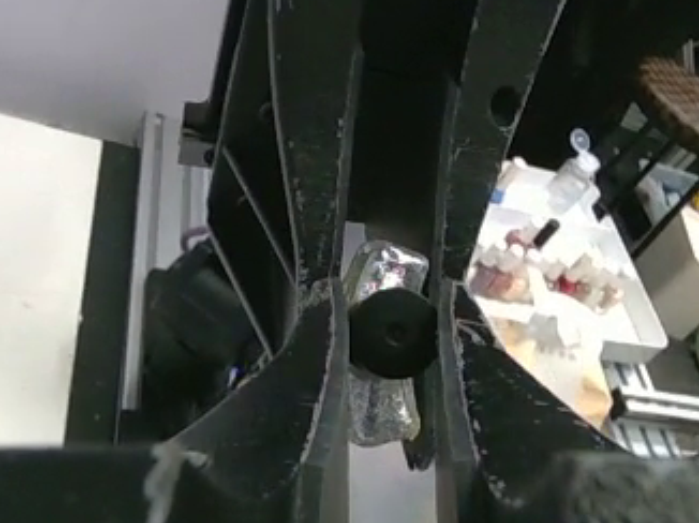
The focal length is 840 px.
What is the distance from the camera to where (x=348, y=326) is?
0.131m

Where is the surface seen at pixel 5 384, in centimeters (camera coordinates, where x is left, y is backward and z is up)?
(24.5, -62.6, -8.7)

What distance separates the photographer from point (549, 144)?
2.197 meters

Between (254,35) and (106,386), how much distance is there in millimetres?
514

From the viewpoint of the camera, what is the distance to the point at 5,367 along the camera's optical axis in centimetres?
63.5

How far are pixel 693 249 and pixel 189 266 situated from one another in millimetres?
1944

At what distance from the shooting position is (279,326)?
0.209m

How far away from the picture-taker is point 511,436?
82 mm

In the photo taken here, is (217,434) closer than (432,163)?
Yes

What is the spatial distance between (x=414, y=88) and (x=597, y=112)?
2.034 metres

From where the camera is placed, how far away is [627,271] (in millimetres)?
968

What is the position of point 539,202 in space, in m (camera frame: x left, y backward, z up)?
(-0.229, -0.998, 0.072)

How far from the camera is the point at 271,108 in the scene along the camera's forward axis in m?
0.203

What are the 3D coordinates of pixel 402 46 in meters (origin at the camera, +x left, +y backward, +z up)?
(-0.013, -0.205, 0.053)

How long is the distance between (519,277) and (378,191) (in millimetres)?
679

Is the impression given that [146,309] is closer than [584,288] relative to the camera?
Yes

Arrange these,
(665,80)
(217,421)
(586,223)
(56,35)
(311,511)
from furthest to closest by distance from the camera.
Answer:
(665,80) → (586,223) → (56,35) → (217,421) → (311,511)

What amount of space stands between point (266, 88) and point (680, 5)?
197.3cm

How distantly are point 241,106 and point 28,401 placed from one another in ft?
1.595

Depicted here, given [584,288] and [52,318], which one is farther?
[584,288]

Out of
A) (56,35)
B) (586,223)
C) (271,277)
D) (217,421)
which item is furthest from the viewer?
(586,223)

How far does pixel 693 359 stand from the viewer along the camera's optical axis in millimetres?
2420

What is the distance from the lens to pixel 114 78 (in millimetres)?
829
